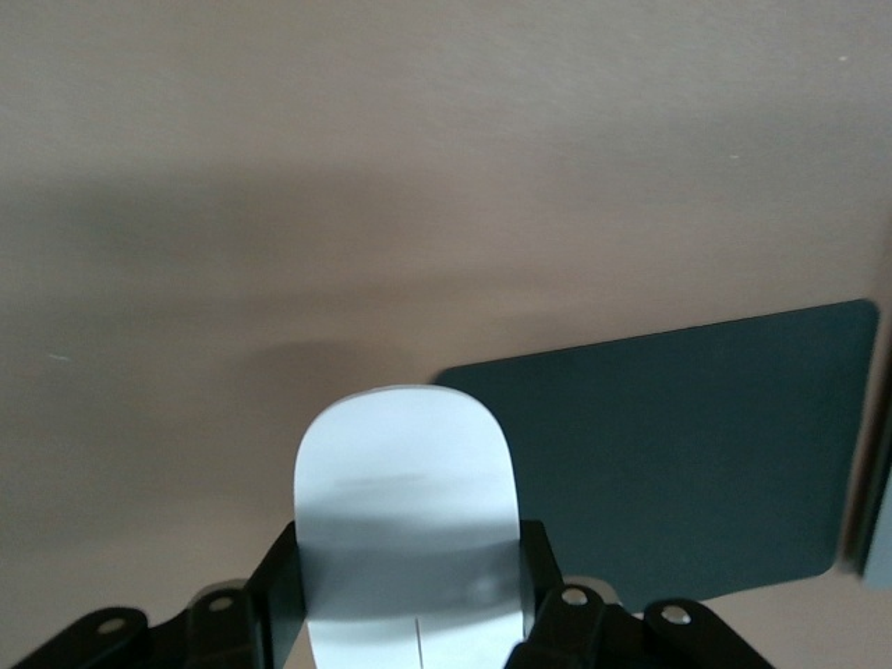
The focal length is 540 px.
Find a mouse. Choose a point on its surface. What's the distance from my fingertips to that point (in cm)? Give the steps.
Where the fingertips would meet: pixel (416, 544), depth ≈ 16.4 cm
Mouse: pixel (404, 489), depth ≈ 14.6 cm
Forward = object depth - fingertip depth = 14.6 - 16.4 = -1.8 cm
Right of the fingertips ≈ -0.2 cm
Down from the fingertips ≈ -2.2 cm
Straight-line distance = sqrt(forward^2 + right^2 + down^2) = sqrt((-1.8)^2 + (-0.2)^2 + (-2.2)^2) = 2.8 cm
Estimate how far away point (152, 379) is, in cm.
21.3
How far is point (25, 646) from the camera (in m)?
0.254
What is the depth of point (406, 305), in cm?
21.4
